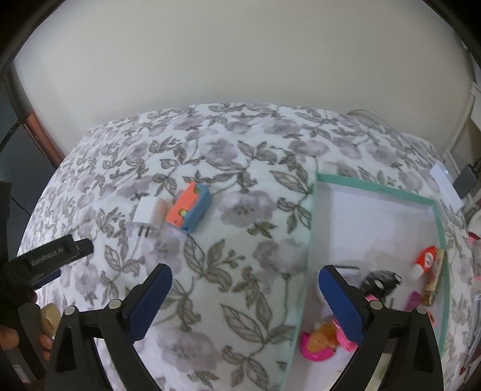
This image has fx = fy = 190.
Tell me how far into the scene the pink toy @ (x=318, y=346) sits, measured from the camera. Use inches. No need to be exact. 5 in, roughly.
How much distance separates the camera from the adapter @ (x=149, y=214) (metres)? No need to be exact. Depth: 0.23 m.
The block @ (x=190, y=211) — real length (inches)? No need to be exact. 3 in, roughly.
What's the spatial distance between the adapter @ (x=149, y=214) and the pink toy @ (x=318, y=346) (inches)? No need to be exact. Straight line: 10 in.
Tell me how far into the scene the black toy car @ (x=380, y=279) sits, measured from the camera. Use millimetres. The camera is 123 mm from the black toy car @ (x=380, y=279).
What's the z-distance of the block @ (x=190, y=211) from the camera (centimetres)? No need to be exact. It's roughly 23 cm from the lens.
